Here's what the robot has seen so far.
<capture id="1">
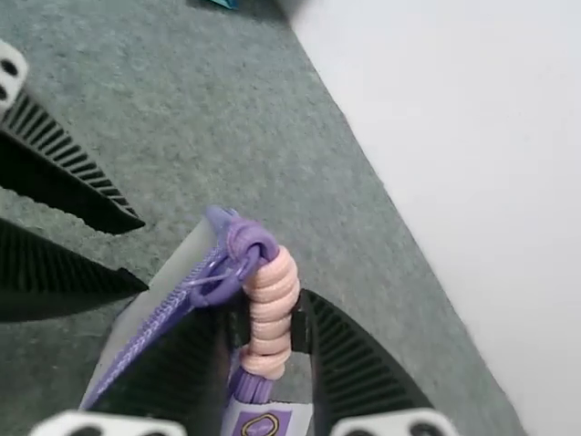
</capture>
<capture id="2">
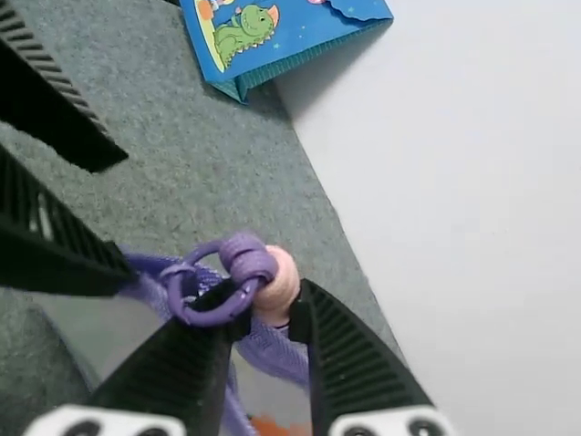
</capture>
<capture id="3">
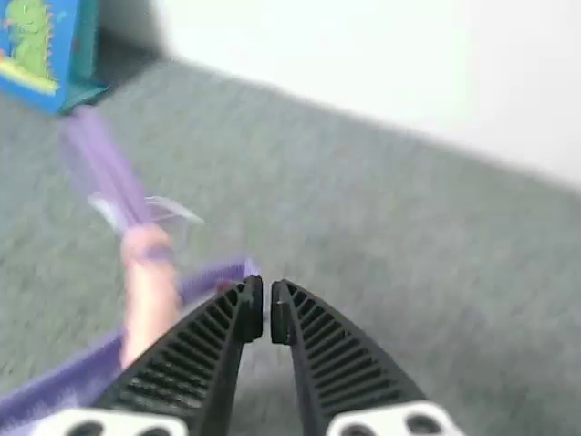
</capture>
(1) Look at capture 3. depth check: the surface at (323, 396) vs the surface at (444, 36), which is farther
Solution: surface at (444, 36)
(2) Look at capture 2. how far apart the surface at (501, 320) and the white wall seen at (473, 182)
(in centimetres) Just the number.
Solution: 14.8
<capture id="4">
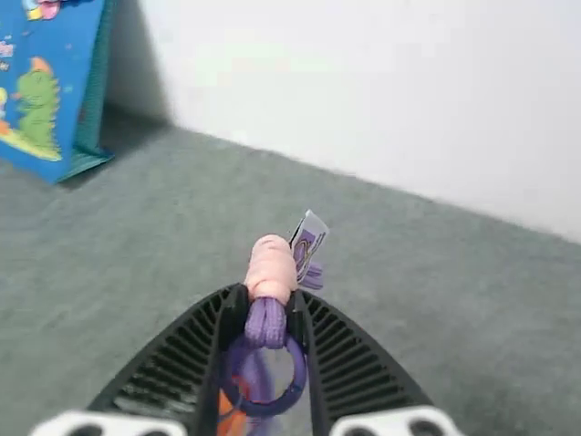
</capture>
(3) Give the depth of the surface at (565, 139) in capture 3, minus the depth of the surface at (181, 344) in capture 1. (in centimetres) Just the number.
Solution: 28.3
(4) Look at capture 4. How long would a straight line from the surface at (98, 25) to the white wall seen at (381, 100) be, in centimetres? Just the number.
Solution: 29.3
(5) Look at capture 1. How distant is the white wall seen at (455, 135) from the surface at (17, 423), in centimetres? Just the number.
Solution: 46.0
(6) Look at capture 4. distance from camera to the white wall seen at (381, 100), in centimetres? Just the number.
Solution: 38.0
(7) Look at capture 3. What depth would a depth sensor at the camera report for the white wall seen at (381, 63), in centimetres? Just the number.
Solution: 41.4
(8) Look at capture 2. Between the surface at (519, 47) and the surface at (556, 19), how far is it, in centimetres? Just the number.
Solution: 3.8
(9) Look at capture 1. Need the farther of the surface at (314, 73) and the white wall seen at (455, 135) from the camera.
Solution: surface at (314, 73)
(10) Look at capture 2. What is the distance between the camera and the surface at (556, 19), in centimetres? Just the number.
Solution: 39.2
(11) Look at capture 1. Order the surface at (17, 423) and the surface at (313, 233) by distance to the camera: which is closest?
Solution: surface at (17, 423)
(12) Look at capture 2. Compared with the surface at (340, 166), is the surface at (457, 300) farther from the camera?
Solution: No.
